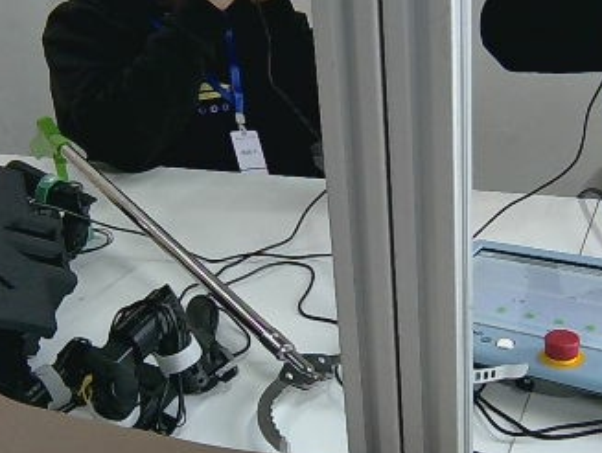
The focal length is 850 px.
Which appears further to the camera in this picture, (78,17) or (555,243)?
(78,17)

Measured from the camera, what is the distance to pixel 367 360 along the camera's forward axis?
42.5cm

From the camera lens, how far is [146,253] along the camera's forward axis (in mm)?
1069

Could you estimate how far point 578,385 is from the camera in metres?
0.68

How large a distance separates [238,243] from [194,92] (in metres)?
0.34

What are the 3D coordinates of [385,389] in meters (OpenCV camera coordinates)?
(0.042, 0.082, 0.422)

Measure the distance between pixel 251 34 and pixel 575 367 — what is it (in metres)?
0.83

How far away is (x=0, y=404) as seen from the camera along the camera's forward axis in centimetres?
60.3

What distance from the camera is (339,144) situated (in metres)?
0.38

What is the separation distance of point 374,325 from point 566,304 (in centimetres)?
44.3

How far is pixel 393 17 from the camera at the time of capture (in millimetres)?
346

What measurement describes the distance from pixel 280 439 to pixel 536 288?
0.31 meters

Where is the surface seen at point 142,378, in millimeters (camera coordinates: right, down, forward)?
(-131, 126, 705)

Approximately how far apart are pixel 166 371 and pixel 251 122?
75.2cm

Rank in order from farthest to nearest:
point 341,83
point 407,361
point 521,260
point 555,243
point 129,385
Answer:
point 555,243 → point 521,260 → point 129,385 → point 407,361 → point 341,83

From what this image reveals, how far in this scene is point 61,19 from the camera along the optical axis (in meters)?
1.41

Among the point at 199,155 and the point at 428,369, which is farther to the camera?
the point at 199,155

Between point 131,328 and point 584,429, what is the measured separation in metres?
0.37

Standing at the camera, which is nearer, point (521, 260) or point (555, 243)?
point (521, 260)

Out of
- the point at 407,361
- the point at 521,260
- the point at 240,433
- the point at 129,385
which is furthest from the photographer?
the point at 521,260

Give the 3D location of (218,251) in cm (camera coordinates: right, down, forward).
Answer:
(-10.3, 3.1, 105.8)

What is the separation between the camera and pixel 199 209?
119.0 cm

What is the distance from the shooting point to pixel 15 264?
0.79 meters
